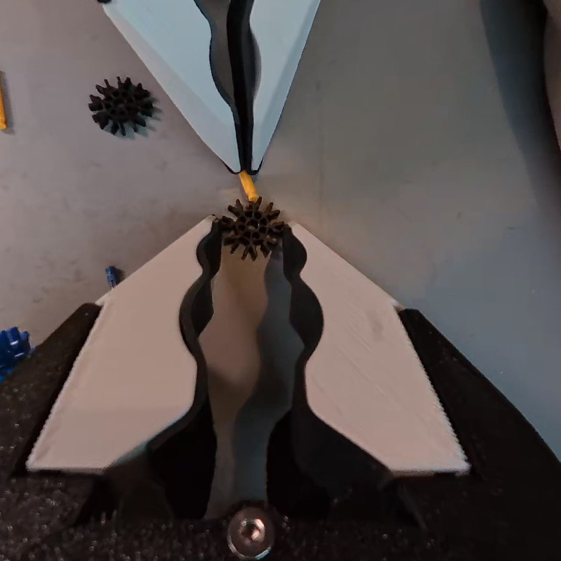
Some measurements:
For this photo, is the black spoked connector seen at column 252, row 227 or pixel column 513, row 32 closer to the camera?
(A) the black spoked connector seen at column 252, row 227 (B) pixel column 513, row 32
(A)
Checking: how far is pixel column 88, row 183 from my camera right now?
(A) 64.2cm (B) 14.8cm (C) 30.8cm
(B)
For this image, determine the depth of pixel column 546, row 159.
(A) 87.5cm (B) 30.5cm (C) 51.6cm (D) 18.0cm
(D)
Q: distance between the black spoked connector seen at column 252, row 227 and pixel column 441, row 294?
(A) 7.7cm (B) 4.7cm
(A)
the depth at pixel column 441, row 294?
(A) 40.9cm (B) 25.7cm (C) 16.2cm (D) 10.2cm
(C)
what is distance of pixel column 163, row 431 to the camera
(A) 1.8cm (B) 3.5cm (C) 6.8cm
(C)
